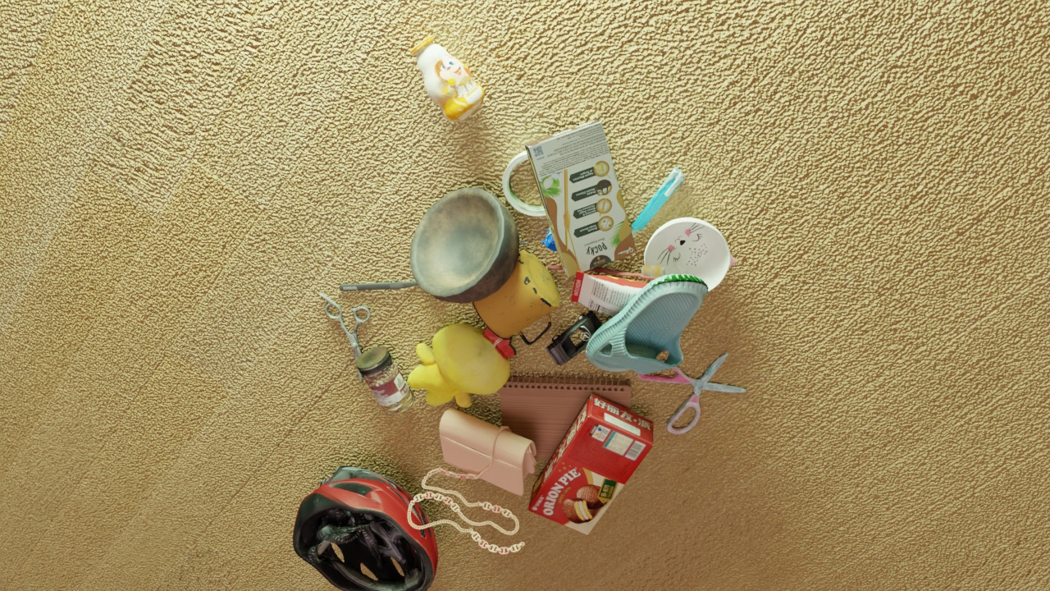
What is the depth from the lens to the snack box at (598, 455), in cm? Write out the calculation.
Opposite edges: (628, 409), (557, 522)
Physical size across the line of sight ≈ 21.6 cm
Size in the image = sqrt((628 - 557)^2 + (522 - 409)^2) = 133 px
Focal length ≈ 750 px
Distance = focal length * physical size / size in the image = 750 * 21.6 / 133 = 121.8 cm
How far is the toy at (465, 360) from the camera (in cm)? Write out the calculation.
Opposite edges: (425, 400), (488, 340)
Physical size across the line of sight ≈ 13.7 cm
Size in the image = sqrt((488 - 425)^2 + (400 - 340)^2) = 87 px
Distance = focal length * physical size / size in the image = 750 * 13.7 / 87 = 118.1 cm
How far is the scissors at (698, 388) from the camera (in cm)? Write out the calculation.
Opposite edges: (666, 427), (746, 390)
Physical size across the line of sight ≈ 13.8 cm
Size in the image = sqrt((746 - 666)^2 + (427 - 390)^2) = 88 px
Distance = focal length * physical size / size in the image = 750 * 13.8 / 88 = 117.6 cm
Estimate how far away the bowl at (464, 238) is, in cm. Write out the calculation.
Opposite edges: (465, 187), (465, 303)
Physical size across the line of sight ≈ 16.1 cm
Size in the image = 303 - 187 = 116 px
Distance = focal length * physical size / size in the image = 750 * 16.1 / 116 = 104.1 cm
